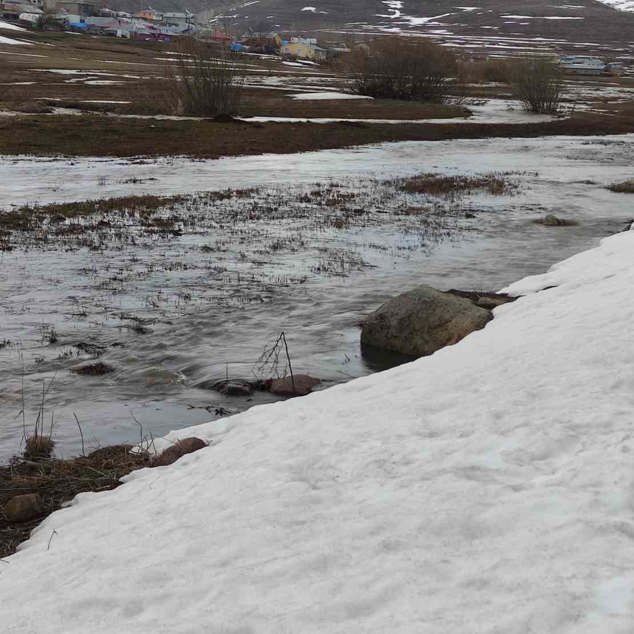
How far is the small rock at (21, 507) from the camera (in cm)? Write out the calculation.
Endpoints: (2, 509), (44, 509)
Physical size ≈ 28.8 cm
Size in pixels = 44 - 2 = 42 px
Focal length ≈ 820 px
Distance from the camera = focal length × physical size / size in pixels = 820 × 28.8 / 42 = 562.3 cm
